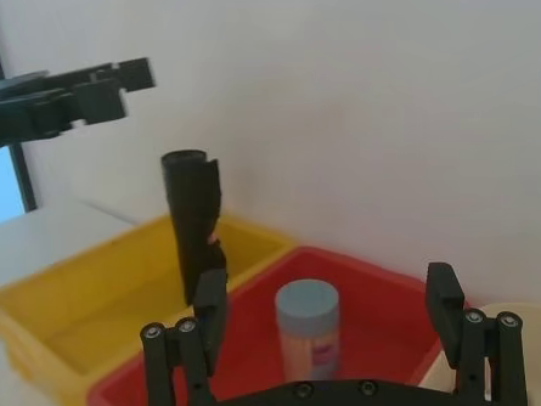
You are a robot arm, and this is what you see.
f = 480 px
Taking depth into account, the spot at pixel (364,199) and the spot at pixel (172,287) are 23.1 cm apart.
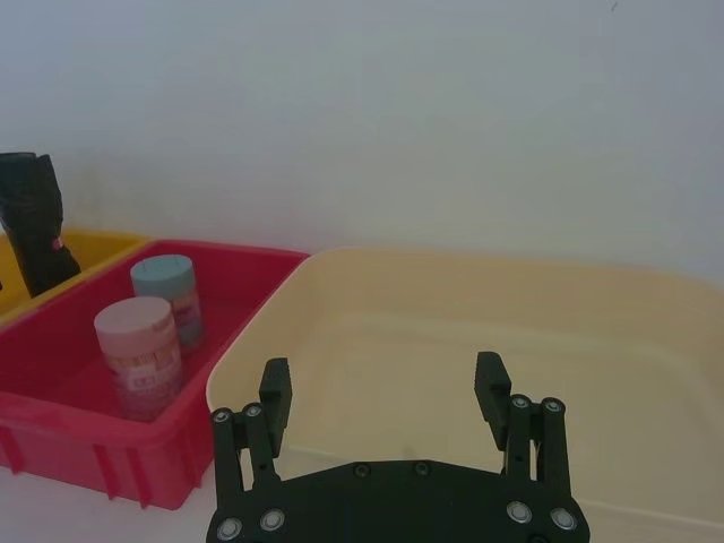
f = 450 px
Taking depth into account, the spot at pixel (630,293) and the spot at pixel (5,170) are 53.9 cm apart.
